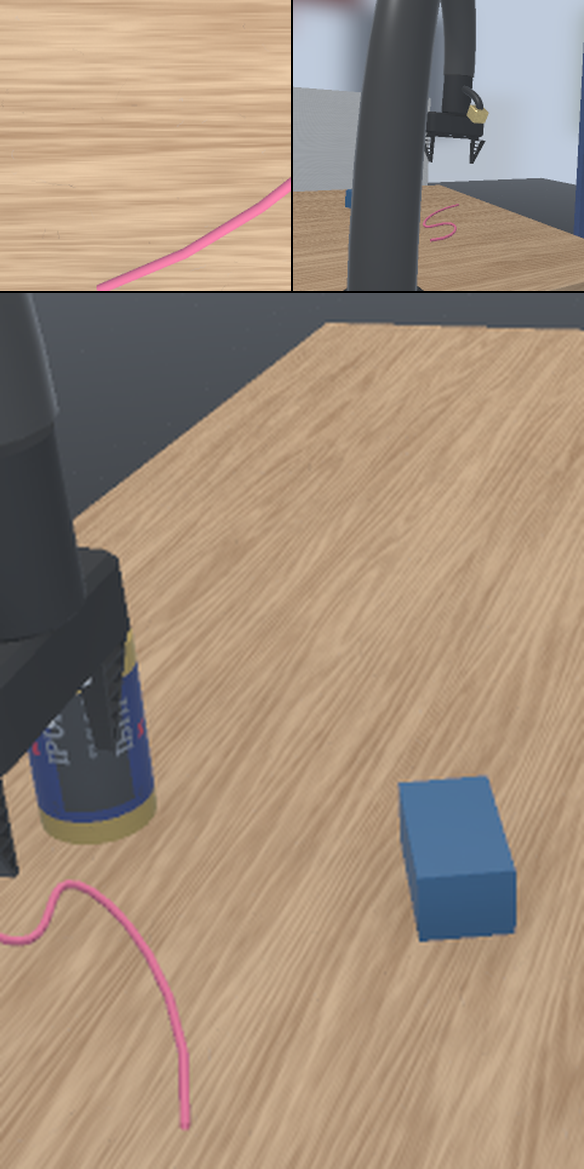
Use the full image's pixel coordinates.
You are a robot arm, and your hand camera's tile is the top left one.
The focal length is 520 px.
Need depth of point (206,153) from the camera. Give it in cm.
around 21.3 cm
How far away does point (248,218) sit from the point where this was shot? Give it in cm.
around 21.6 cm
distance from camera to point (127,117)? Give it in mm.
around 211 mm
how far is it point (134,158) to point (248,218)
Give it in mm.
around 53 mm
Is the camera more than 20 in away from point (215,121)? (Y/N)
N
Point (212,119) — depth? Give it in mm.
around 207 mm
